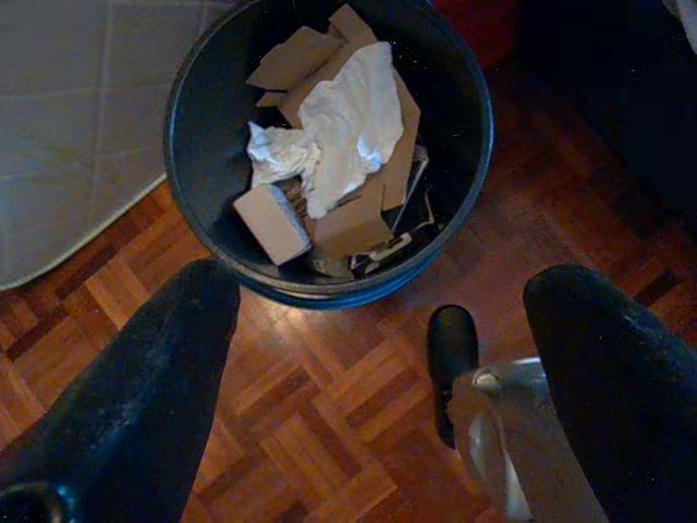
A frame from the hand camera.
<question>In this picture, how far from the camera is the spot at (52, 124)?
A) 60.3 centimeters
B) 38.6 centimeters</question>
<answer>B) 38.6 centimeters</answer>
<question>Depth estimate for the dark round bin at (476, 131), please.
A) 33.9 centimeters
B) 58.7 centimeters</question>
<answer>A) 33.9 centimeters</answer>
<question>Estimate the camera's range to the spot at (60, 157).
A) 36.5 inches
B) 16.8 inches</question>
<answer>B) 16.8 inches</answer>
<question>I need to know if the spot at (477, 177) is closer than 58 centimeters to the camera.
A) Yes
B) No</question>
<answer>A) Yes</answer>
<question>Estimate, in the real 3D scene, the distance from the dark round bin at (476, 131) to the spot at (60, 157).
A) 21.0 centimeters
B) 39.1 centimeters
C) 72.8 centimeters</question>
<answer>B) 39.1 centimeters</answer>
